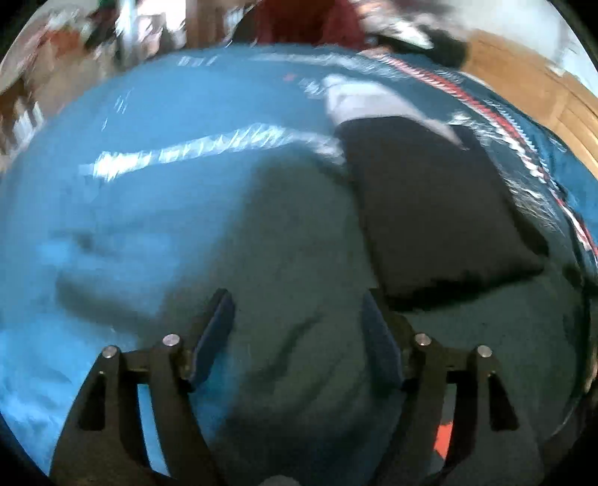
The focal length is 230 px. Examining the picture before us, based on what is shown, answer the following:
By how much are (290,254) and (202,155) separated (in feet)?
0.466

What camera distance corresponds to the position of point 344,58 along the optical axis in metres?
0.606

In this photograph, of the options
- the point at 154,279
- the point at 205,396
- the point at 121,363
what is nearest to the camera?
the point at 121,363

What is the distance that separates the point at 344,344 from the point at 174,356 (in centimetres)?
8.6

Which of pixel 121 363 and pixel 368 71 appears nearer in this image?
pixel 121 363

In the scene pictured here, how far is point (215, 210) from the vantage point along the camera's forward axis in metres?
0.163

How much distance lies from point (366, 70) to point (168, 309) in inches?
28.37

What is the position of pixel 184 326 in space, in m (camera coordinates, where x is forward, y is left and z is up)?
(0.111, 0.062, -0.045)

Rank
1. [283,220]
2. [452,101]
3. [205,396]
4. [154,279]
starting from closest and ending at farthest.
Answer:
[205,396], [154,279], [283,220], [452,101]

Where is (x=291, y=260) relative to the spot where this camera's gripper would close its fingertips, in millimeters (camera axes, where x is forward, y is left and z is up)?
(14, 3, 25)

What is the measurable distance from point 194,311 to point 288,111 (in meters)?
0.270

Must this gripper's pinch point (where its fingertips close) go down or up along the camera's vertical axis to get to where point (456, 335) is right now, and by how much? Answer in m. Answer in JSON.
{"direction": "down", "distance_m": 0.026}

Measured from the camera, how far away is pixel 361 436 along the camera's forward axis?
0.280ft

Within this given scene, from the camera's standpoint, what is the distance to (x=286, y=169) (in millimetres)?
195

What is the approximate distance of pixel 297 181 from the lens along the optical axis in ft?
0.615

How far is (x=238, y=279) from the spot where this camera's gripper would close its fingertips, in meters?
0.038

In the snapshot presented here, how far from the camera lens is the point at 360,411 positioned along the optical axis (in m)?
0.094

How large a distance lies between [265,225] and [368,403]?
13.0 cm

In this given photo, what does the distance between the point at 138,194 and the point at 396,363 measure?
0.219m

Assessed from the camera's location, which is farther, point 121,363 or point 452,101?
point 452,101

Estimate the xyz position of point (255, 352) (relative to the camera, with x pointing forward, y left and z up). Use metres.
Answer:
(0.110, 0.022, -0.056)

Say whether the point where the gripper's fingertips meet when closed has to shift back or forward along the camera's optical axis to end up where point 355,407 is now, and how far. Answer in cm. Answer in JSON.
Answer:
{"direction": "back", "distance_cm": 3.5}

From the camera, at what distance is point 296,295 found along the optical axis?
0.430 feet

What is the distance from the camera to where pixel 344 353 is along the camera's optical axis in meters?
0.113

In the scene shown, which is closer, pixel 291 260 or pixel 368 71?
pixel 291 260

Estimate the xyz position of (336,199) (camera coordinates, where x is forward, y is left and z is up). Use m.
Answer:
(0.180, -0.031, 0.035)

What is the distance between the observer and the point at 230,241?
0.149 m
